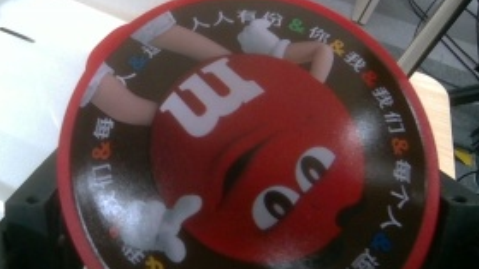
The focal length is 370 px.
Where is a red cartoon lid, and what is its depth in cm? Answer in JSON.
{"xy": [247, 168], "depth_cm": 7.0}
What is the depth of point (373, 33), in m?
1.466
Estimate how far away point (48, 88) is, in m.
0.267
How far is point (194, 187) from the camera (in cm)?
6.9
